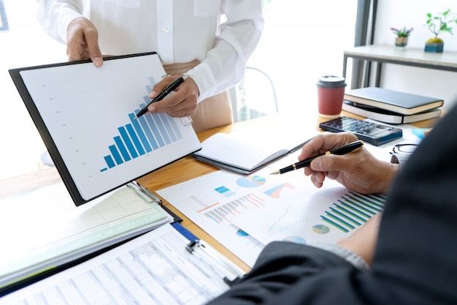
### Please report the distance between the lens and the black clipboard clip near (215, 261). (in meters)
approximately 0.670m

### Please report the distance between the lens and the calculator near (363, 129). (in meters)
approximately 1.067m

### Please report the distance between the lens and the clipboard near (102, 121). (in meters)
approximately 0.820m

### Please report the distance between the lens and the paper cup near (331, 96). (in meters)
approximately 1.165m

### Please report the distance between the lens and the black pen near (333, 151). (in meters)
approximately 0.820m

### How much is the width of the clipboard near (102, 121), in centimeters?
approximately 23.0cm

